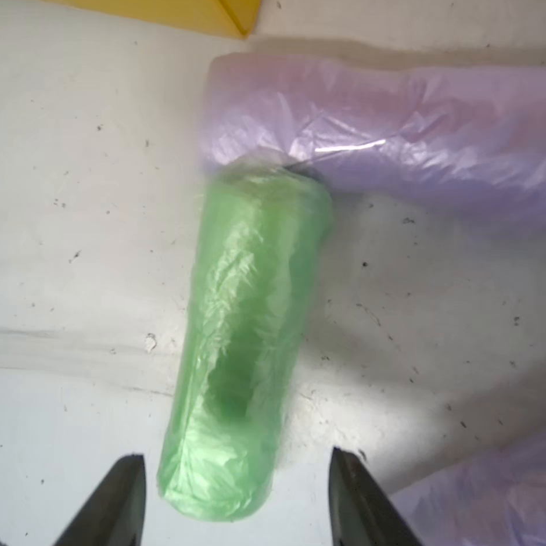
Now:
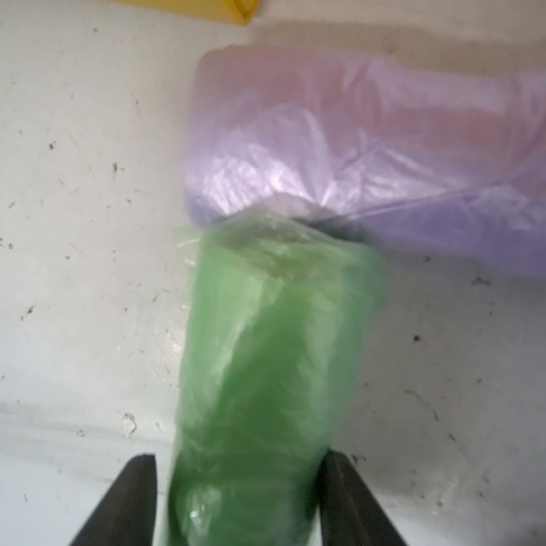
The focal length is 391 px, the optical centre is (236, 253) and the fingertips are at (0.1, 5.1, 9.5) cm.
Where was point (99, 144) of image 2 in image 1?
[135, 126]
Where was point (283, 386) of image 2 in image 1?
[263, 275]
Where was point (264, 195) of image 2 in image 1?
[252, 149]
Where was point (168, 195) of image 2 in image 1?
[186, 162]
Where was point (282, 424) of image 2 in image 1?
[262, 302]
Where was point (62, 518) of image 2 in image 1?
[94, 423]
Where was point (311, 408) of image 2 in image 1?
[281, 291]
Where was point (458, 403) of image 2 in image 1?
[394, 312]
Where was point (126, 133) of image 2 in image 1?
[156, 117]
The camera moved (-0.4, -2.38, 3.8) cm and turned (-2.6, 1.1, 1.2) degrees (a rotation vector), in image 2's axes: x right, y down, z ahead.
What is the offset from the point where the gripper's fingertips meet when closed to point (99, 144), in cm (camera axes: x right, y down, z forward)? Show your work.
Match in image 1: (135, 126)
Lens distortion: small, but non-square pixels can throw off triangulation
Depth: about 12.0 cm
Right of the camera: about -4.2 cm
Down from the camera: about -3.1 cm
From the fingertips = (right, down, depth) - fingertips = (-4.2, -3.1, 12.0) - (0.1, 5.1, 9.5) = (-4.3, -8.2, 2.5) cm
Between the fingers? no
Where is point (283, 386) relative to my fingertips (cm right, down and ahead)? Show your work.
Match in image 1: (263, 275)
Lens distortion: small
Corrected for the turn = (263, 275) rotated by (2.6, -1.1, -1.2) degrees = (256, 257)
Shift in y = 257 - 386 = -129 px
Pixels from centre = 257 - 253 = 4 px
Depth = (focal length * move down - pixels from centre * move ahead) / shift = (391 * (-2.38) - 4 * 3.8) / (-129) = (-930.58 - 15.2) / (-129) = -945.78 / (-129) = 7.3 cm
Right of the camera: about 0.9 cm
Down from the camera: about 2.3 cm
From the fingertips = (right, down, depth) - fingertips = (0.9, 2.3, 7.3) - (0.1, 5.1, 9.5) = (0.8, -2.8, -2.2) cm
Between the fingers? no
